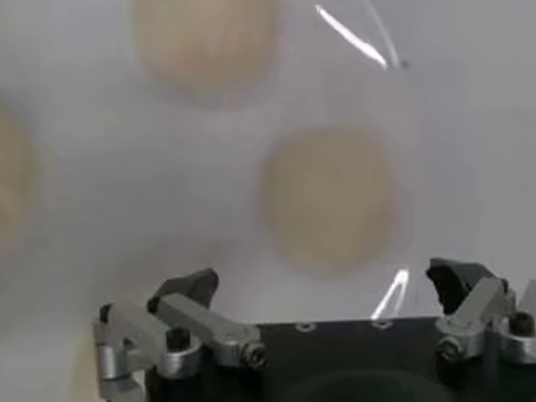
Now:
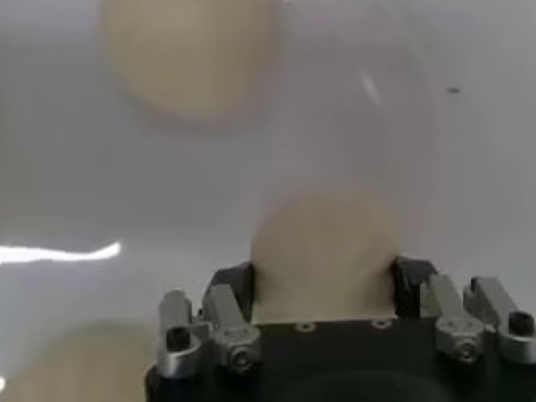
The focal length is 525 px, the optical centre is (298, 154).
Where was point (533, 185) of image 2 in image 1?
[469, 137]
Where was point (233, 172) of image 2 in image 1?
[249, 141]
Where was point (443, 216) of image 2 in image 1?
[410, 166]
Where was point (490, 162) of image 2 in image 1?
[437, 121]
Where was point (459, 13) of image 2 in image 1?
[399, 6]
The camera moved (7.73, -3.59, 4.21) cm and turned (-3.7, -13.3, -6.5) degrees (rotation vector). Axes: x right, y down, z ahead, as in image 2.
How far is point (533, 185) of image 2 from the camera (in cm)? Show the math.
Match in image 1: (469, 137)
Lens distortion: small
Corrected for the turn = (469, 137) rotated by (3.7, 13.3, 6.5) degrees = (621, 128)
Parallax in x = 621 - 533 = 88 px
Pixels from centre = 621 - 298 = 323 px
Depth = (focal length × move right - pixels from centre × move ahead) / parallax = (525 × 7.73 - 323 × 4.21) / 88 = (4058.25 - 1359.83) / 88 = 2698.42 / 88 = 30.7 cm
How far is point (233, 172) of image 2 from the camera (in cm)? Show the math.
Match in image 1: (249, 141)
Lens distortion: small
Corrected for the turn = (249, 141) rotated by (3.7, 13.3, 6.5) degrees = (375, 108)
Parallax in x = 375 - 233 = 142 px
Pixels from centre = 375 - 298 = 77 px
Depth = (focal length × move right - pixels from centre × move ahead) / parallax = (525 × 7.73 - 77 × 4.21) / 142 = (4058.25 - 324.17) / 142 = 3734.08 / 142 = 26.3 cm
